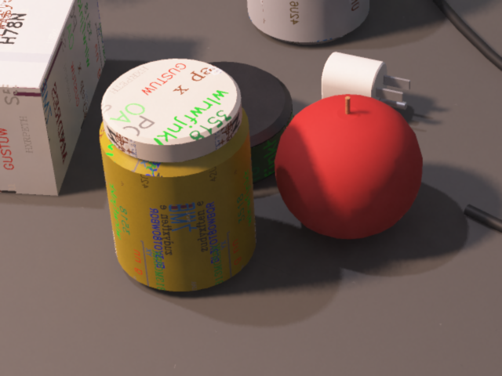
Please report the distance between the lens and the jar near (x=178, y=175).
793mm
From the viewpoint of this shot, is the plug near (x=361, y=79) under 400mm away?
no
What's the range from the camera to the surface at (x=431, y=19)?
1032mm
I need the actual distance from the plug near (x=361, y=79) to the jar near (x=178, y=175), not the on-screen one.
181mm
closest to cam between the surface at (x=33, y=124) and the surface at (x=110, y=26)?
the surface at (x=33, y=124)
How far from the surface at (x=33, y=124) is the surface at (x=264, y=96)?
135mm
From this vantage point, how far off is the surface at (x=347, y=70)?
936mm
